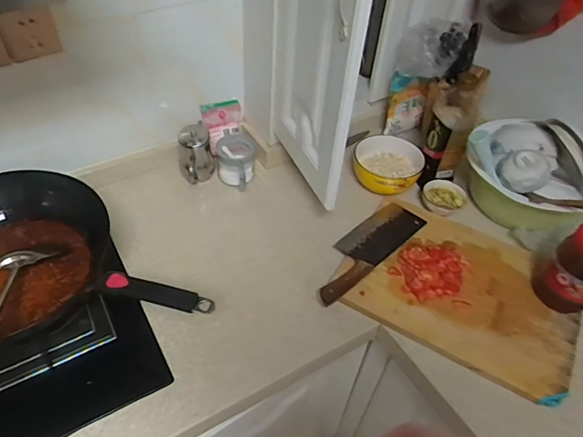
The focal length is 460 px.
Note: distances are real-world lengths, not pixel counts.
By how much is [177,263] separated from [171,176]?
0.269m

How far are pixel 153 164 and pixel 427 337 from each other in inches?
27.27

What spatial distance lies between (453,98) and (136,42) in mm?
671

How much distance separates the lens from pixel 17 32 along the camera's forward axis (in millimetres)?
729

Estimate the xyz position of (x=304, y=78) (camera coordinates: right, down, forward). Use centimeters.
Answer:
(2.2, -25.3, 83.1)

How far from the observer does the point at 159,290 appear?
0.633m

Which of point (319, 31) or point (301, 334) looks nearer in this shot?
point (319, 31)

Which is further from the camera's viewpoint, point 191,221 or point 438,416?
point 191,221

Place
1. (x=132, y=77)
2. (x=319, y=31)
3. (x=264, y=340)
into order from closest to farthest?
(x=319, y=31)
(x=264, y=340)
(x=132, y=77)

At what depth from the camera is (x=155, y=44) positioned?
0.913m

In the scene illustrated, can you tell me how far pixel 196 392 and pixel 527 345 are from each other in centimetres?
56.1

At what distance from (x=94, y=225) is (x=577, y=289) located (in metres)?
0.814

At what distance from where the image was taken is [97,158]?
3.368ft

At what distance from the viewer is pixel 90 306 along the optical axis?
774 millimetres

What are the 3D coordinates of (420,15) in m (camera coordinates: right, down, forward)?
(0.272, -0.433, 1.001)

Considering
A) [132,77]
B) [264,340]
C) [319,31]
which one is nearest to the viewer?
[319,31]

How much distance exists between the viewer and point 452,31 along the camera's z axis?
3.162 ft

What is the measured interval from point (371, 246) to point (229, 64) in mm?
520

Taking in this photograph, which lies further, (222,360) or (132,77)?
(132,77)

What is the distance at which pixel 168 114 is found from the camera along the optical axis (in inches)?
40.59

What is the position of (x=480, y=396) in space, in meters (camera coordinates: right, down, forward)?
(0.295, 0.281, 0.759)

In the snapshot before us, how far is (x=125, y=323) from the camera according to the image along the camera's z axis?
77.5cm

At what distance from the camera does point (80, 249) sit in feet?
2.532
